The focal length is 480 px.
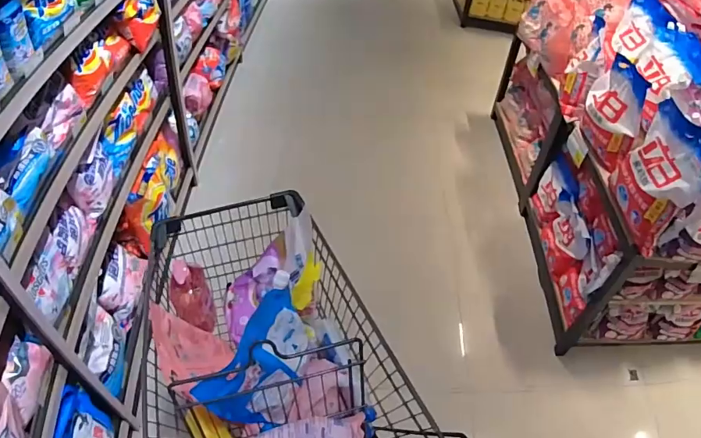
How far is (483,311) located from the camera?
1865 mm

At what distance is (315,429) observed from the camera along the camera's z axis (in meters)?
0.764

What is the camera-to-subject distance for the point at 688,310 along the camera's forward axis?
1566 millimetres

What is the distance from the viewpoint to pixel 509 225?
2232 mm

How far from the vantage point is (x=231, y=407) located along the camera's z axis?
0.746 metres

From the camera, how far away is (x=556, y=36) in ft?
6.025

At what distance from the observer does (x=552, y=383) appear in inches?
68.88

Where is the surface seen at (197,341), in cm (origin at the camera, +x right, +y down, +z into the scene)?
(-34.4, 26.4, 100.6)

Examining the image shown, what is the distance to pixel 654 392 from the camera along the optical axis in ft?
5.599

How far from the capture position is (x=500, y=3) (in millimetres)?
3719
